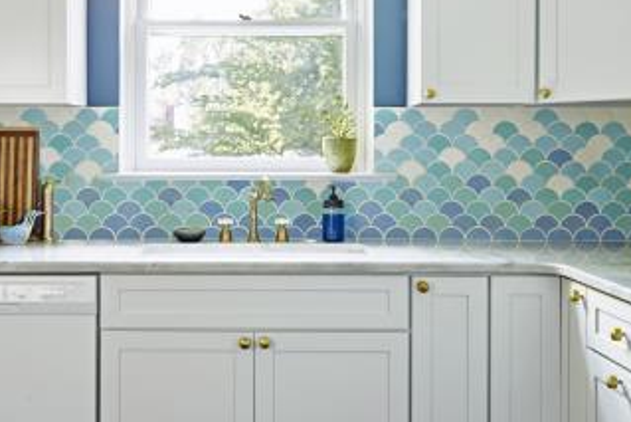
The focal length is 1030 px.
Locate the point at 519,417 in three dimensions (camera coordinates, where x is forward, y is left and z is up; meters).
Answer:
(3.01, -0.58, -0.59)

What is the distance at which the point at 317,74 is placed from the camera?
368 cm

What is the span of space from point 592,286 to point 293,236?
1.16 metres

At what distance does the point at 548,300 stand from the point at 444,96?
722 millimetres

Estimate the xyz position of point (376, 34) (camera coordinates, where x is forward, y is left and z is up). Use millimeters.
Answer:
(3564, -210, 608)

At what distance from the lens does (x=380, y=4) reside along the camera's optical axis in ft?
11.7

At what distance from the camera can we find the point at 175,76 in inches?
144

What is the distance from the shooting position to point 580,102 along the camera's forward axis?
3.19 m

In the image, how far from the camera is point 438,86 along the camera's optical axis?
3.26 metres

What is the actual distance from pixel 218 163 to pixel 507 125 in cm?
101

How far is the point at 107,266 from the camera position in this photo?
9.52 ft

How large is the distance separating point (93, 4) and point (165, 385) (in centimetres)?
138

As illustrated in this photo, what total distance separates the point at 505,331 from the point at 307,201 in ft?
2.95

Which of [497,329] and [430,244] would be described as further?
[430,244]

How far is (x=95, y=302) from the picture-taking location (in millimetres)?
2916

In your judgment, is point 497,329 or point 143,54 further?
point 143,54

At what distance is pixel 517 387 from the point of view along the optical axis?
3008 mm

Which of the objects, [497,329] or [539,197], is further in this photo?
[539,197]

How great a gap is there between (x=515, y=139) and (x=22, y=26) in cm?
169

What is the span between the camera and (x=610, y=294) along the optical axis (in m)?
2.61

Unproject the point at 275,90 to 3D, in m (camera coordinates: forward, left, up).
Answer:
(3.67, 0.14, 0.43)
